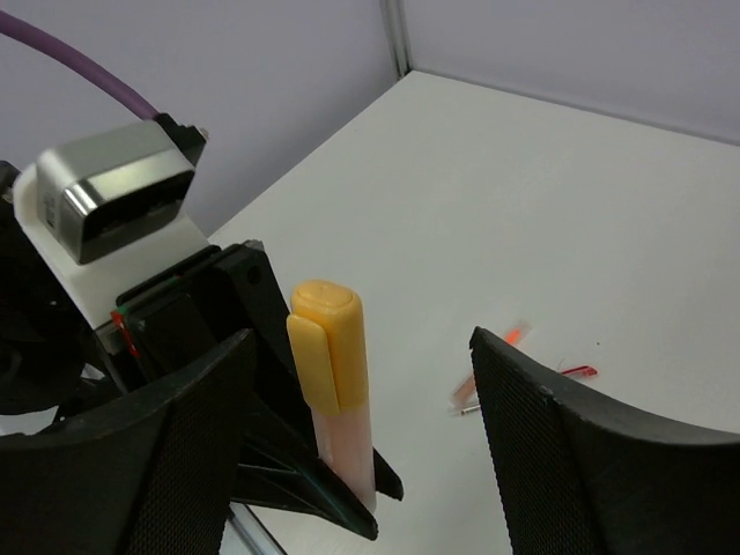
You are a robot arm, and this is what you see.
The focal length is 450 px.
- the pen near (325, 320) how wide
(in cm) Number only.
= 2.2
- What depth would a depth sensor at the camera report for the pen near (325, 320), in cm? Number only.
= 12.7
